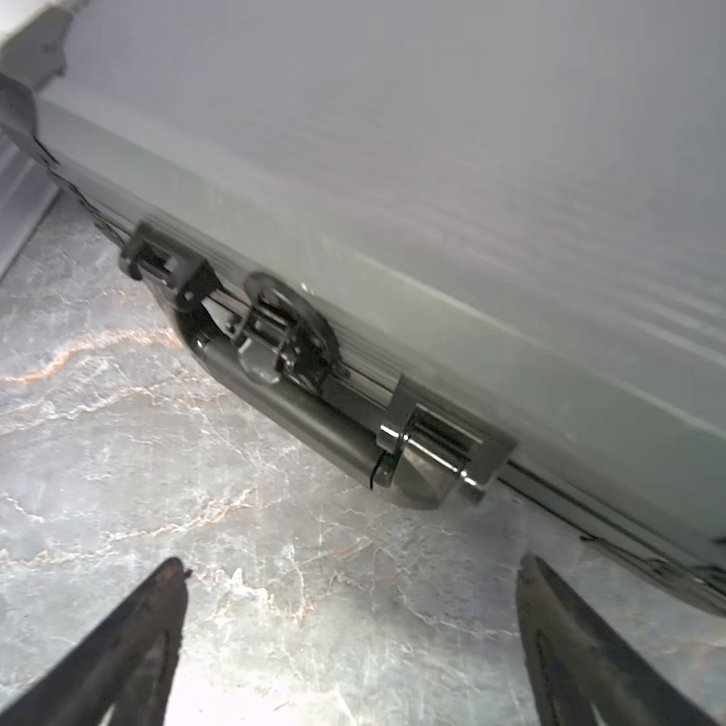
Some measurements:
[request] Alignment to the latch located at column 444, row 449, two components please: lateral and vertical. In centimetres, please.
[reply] 2.7cm to the right / 1.3cm up
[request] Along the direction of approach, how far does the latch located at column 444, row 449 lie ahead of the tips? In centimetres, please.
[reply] ~3.0cm
